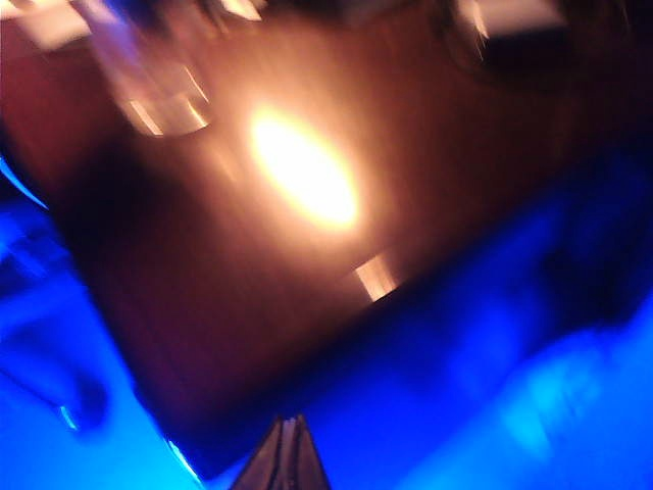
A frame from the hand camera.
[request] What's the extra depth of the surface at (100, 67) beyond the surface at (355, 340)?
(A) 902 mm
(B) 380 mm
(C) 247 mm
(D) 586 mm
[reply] (C)
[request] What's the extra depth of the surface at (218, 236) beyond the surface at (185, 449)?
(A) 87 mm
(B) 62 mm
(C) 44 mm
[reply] (A)
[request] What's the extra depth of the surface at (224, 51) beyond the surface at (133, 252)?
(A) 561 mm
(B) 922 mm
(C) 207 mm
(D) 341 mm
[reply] (C)
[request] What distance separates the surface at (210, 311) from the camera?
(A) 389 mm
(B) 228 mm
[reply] (B)
